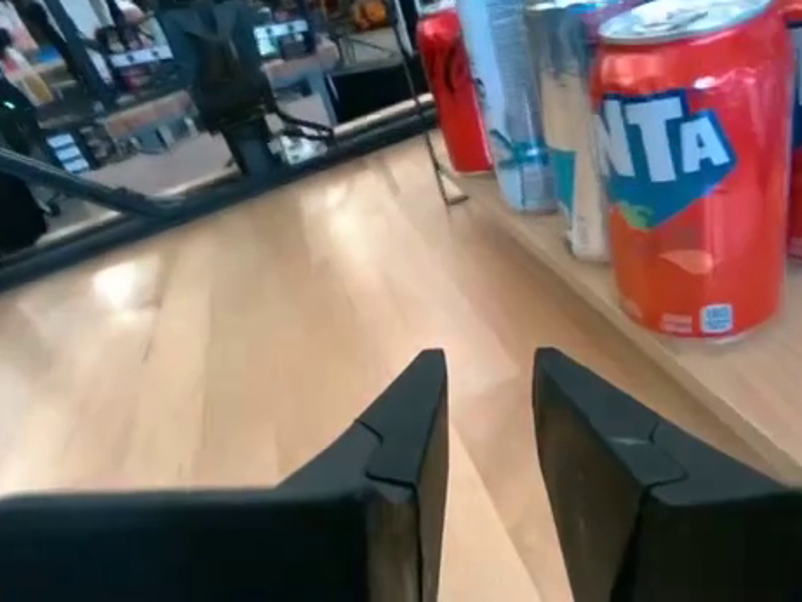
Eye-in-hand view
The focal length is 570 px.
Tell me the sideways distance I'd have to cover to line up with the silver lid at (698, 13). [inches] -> right 3.0
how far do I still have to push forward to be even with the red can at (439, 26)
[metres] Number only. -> 0.322
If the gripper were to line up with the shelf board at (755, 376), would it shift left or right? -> right
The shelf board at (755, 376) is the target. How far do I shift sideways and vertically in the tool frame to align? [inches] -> right 4.2, down 1.8
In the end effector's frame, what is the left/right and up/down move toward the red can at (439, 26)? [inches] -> left 0.3, up 3.4
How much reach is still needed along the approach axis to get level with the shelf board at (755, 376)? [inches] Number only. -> 3.3
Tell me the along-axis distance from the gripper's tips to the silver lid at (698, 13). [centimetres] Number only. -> 11.0
